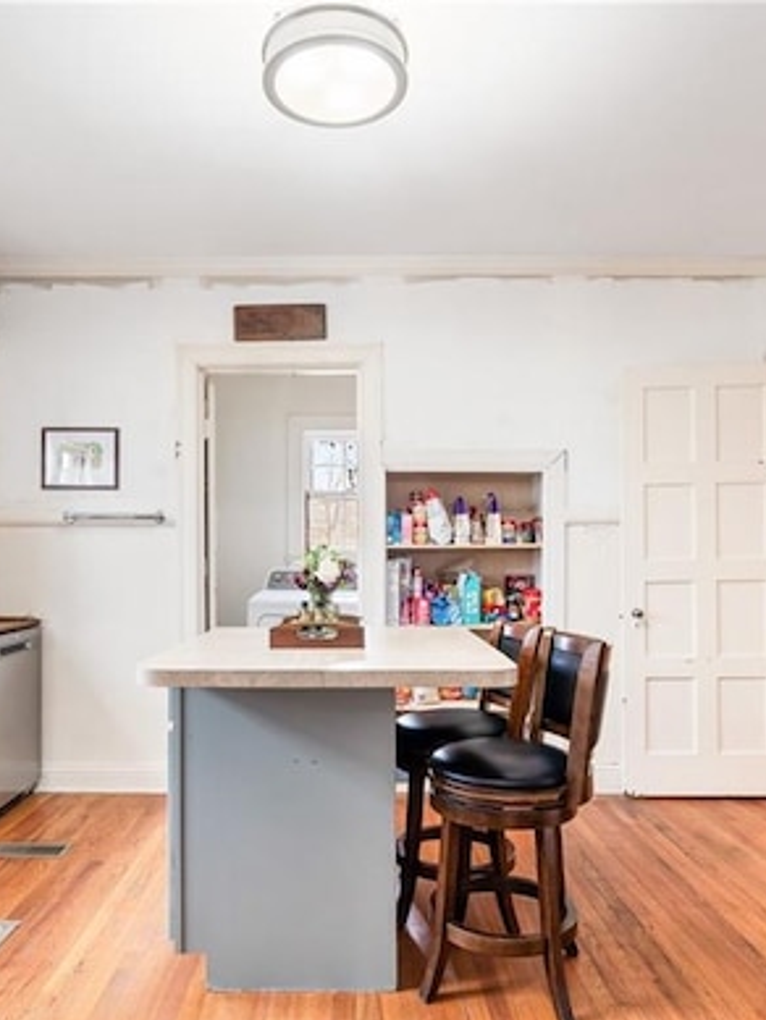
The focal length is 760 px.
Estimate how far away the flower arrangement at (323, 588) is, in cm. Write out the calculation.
Edge pixels: (323, 544), (317, 624)
Real size ≈ 25.4 cm
Size in the image = √((323 − 317)² + (624 − 544)²) = 80 px
Distance from the camera = focal length × real size / size in the image = 760 × 25.4 / 80 = 241.3 cm
